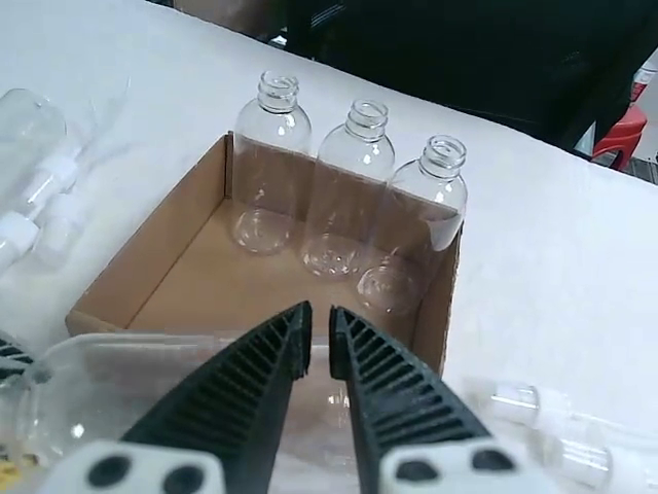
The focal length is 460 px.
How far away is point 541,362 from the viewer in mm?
279

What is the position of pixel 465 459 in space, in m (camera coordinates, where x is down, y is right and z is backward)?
(0.034, 0.020, -0.074)

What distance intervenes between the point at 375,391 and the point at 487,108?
0.595 metres

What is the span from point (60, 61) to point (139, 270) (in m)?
0.250

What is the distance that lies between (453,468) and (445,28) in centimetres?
56.7

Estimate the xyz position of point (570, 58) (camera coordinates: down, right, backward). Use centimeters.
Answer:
(-22.0, 26.8, -54.2)

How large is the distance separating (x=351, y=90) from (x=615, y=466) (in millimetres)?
352

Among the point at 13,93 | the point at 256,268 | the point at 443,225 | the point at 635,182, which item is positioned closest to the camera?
the point at 443,225

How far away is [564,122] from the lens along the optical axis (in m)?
0.617

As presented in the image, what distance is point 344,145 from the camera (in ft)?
0.726

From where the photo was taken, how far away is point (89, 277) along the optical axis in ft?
0.852

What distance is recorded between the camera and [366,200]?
0.781 feet

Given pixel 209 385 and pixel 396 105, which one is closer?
pixel 209 385

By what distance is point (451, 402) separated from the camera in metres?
0.092

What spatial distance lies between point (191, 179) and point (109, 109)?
13.9 centimetres

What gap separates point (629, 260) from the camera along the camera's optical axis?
35.2 centimetres

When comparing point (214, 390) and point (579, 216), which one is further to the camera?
point (579, 216)

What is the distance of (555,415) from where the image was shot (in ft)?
0.815

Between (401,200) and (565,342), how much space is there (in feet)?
0.502

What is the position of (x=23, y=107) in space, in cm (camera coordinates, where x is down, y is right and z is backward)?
(-10.2, -23.1, -33.8)

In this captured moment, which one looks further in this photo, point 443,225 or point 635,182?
point 635,182

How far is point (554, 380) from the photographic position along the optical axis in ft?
0.896

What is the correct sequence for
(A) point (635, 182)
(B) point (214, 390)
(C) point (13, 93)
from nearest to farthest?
(B) point (214, 390) < (C) point (13, 93) < (A) point (635, 182)
